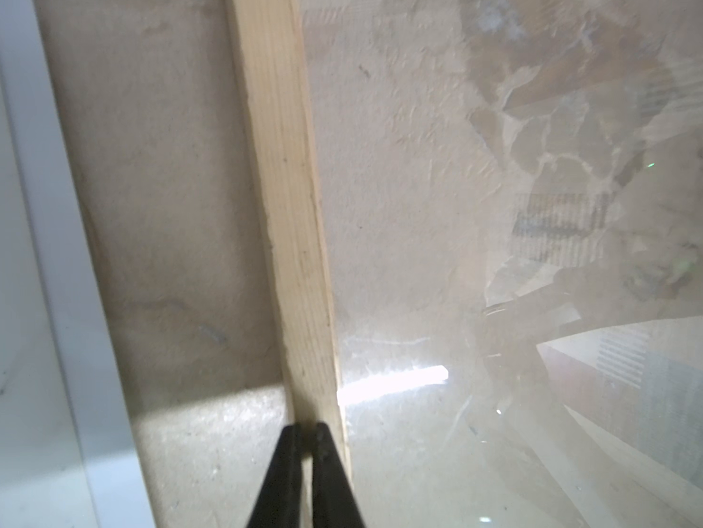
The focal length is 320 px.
what depth is pixel <64, 320> at
Roughly 79mm from the viewpoint.
Depth of pixel <328, 417> from the viewer?
Depth: 102mm.
Compute the depth of pixel <315, 485> in camera coordinates.
Looks like 70mm.
From where this photo was taken, how far away is pixel <346, 133>?
I'd say 103mm.
What's the depth to pixel <103, 235>?
Approximately 82mm.
